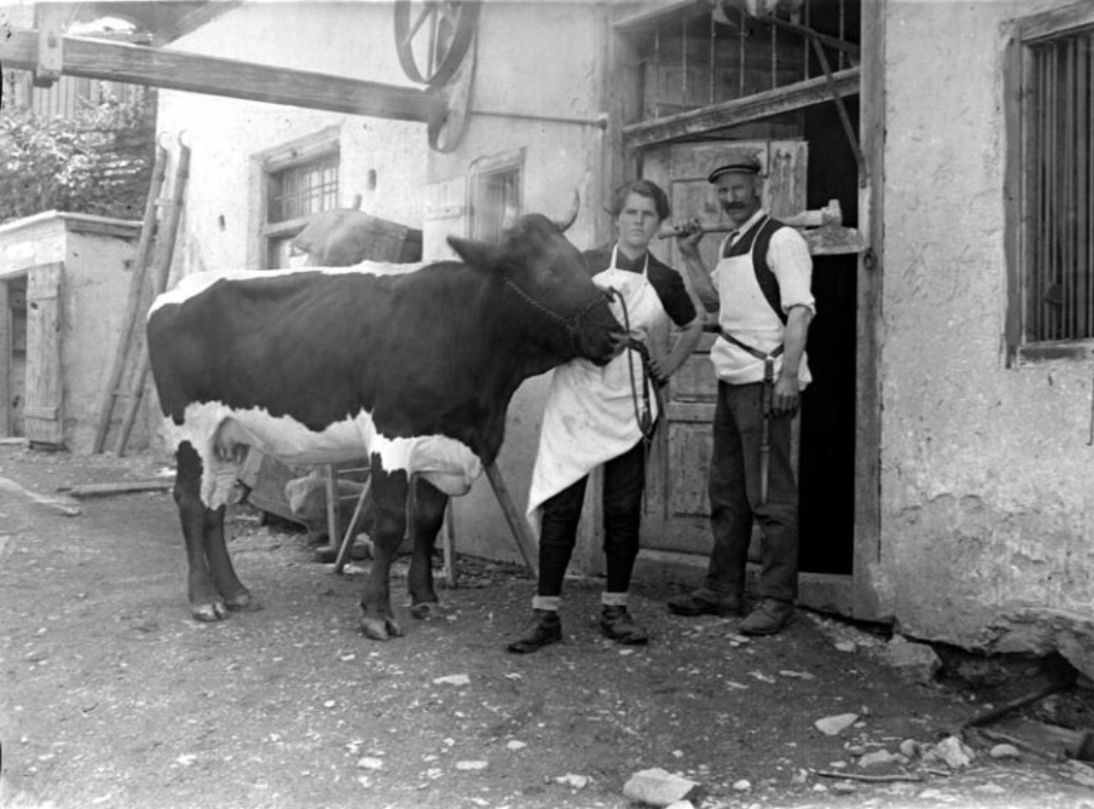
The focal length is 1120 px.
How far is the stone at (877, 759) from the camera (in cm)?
360.4
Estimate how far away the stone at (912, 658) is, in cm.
452.7
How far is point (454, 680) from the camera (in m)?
4.305
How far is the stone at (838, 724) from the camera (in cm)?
392.8
